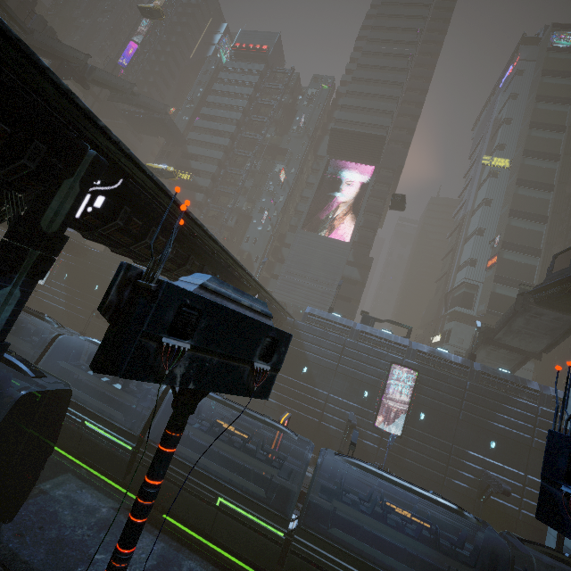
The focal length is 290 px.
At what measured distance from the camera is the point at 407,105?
177ft

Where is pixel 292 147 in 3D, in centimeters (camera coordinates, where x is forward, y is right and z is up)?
(5391, 126, 2603)

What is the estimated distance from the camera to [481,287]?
157 ft

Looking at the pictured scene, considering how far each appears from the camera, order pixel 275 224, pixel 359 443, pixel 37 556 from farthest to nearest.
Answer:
1. pixel 275 224
2. pixel 359 443
3. pixel 37 556

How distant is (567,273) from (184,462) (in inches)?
1159

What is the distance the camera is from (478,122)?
78500mm

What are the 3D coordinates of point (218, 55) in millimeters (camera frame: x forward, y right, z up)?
(71125, -16781, 57233)

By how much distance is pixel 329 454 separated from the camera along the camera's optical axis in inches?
1113

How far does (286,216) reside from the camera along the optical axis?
195 feet

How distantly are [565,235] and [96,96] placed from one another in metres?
95.2

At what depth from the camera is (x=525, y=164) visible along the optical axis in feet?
162

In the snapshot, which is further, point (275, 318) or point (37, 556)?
point (275, 318)

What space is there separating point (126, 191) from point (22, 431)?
28.9 ft

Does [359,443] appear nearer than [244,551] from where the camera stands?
No

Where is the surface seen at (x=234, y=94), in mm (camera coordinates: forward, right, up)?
(56656, -10180, 37977)

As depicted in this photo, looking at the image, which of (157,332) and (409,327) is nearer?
(157,332)

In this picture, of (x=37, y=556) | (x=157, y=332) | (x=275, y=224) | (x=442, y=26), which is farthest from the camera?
(x=442, y=26)

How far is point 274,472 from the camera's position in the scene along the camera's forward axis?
13109 mm

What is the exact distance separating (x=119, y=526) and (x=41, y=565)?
3.16 meters

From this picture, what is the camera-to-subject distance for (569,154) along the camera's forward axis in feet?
168

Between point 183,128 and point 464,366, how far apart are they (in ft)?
207

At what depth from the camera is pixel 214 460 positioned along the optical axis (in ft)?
49.6

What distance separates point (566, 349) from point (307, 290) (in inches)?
1853
